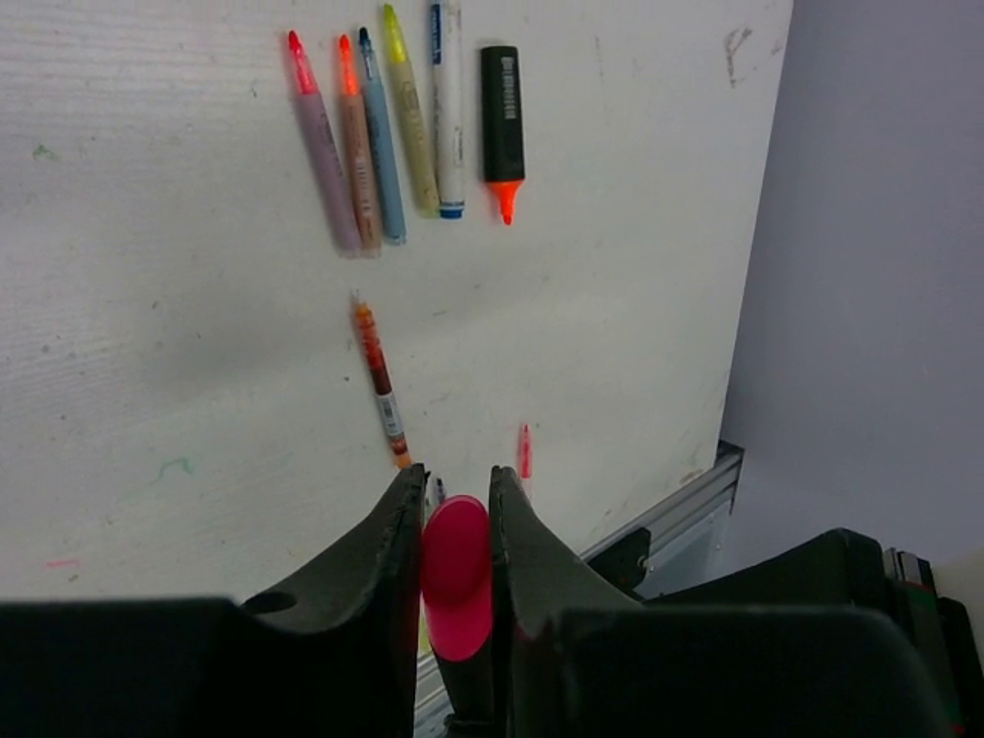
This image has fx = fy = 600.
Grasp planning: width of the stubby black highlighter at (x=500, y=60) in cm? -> Probably around 2.3 cm.
